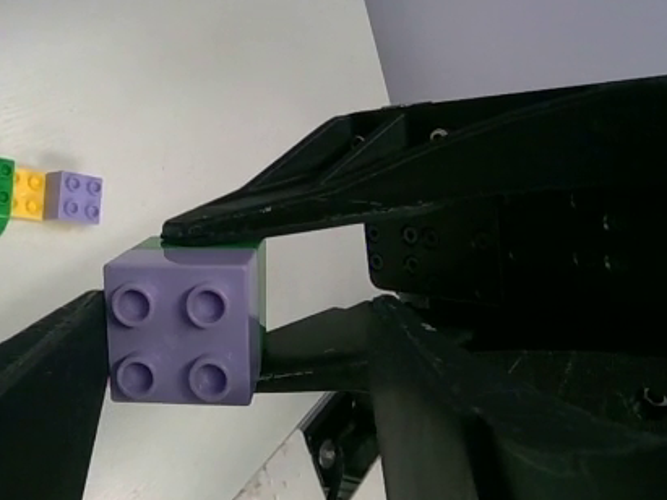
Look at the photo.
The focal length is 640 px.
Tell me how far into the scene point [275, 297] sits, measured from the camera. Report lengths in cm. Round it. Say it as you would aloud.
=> Sixty centimetres.
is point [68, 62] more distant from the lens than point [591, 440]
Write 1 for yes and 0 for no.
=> 1
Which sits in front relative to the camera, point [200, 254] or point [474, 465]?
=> Point [474, 465].
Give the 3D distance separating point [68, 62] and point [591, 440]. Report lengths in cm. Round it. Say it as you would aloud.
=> Forty-four centimetres.
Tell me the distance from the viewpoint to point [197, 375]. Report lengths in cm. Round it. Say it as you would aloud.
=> Fourteen centimetres.
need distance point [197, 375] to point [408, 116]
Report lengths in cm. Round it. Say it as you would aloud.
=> Ten centimetres.
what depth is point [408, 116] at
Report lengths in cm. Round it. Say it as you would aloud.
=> Nineteen centimetres.
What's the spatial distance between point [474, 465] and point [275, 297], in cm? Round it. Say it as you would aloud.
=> Fifty-three centimetres.
